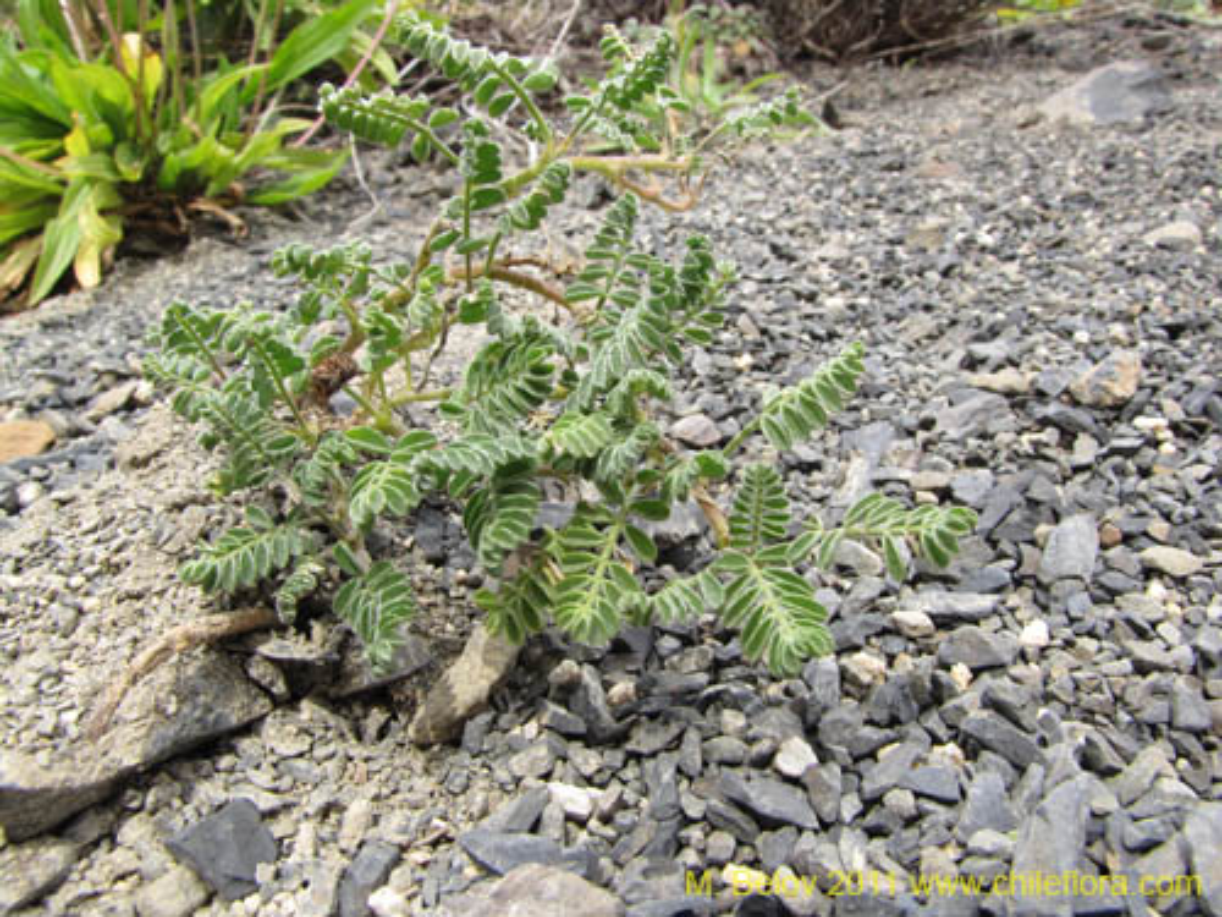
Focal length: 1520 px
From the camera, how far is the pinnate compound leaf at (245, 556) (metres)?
0.425 m
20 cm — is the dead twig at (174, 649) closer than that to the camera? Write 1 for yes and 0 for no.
0
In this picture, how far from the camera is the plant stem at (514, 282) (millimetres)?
499 mm
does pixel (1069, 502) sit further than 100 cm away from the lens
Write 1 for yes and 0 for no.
0
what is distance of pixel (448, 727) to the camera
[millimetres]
433 mm
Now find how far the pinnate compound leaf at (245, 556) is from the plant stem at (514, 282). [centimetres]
13.3 cm
